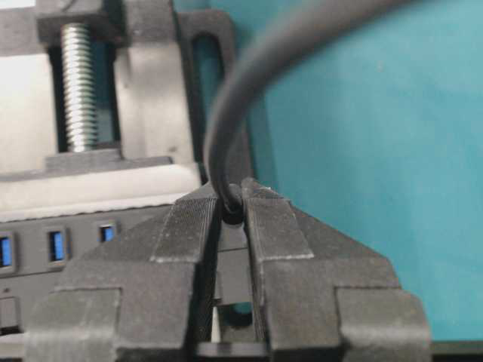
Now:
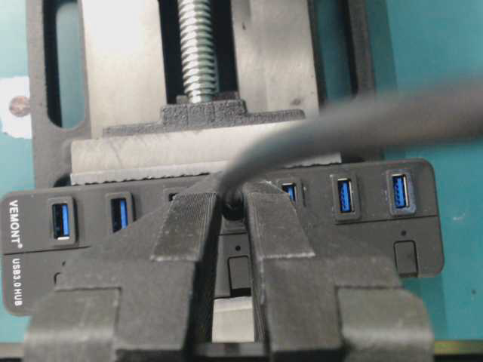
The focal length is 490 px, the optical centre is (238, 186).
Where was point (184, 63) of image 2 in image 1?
[67, 118]
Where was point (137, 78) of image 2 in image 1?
[29, 132]
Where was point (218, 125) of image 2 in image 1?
[97, 171]
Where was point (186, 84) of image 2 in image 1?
[69, 136]
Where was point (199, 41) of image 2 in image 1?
[82, 99]
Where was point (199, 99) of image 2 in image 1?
[82, 148]
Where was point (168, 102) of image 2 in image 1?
[58, 152]
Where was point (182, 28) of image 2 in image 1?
[66, 87]
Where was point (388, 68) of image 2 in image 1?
[262, 119]
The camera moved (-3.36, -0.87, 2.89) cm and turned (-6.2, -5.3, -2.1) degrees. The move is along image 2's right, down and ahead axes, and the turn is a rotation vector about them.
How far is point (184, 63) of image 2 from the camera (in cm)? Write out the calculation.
Match in image 1: (67, 118)
Lens distortion: small
With the camera's turn undone = (67, 118) rotated by (6.2, 5.3, 2.1) degrees = (117, 60)
Parallax in x = 117 - 184 = -67 px
Pixels from centre = 117 - 238 = -121 px
Depth = (focal length * move right - pixels from centre * move ahead) / parallax = (490 * (-3.36) - (-121) * 2.89) / (-67) = (-1646.4 - (-349.69)) / (-67) = -1296.71 / (-67) = 19.4 cm
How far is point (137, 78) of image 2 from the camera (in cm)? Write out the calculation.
Match in image 1: (29, 132)
Lens distortion: small
With the camera's turn undone = (29, 132) rotated by (6.2, 5.3, 2.1) degrees = (80, 74)
Parallax in x = 80 - 137 = -57 px
Pixels from centre = 80 - 238 = -158 px
Depth = (focal length * move right - pixels from centre * move ahead) / parallax = (490 * (-3.36) - (-158) * 2.89) / (-57) = (-1646.4 - (-456.62)) / (-57) = -1189.78 / (-57) = 20.9 cm
